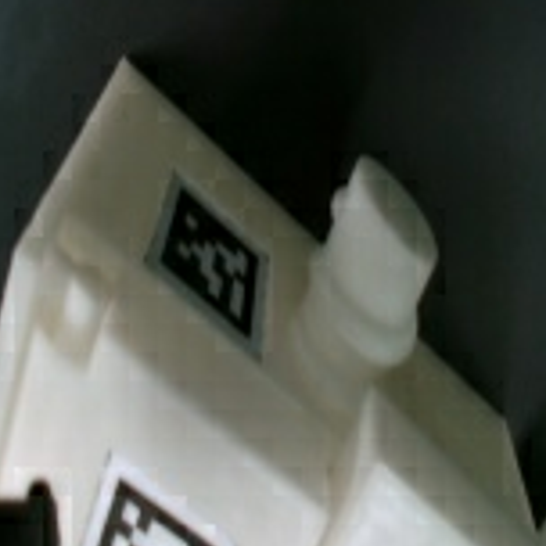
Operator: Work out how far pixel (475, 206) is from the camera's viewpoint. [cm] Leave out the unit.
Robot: 14.5
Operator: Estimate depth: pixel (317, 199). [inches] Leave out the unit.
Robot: 5.8
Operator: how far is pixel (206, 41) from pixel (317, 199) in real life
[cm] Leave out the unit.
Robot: 3.6
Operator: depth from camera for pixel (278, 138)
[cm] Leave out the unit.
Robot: 14.4
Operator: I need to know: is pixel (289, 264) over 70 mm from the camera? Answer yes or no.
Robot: yes
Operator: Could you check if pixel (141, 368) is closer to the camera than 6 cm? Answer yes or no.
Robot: no
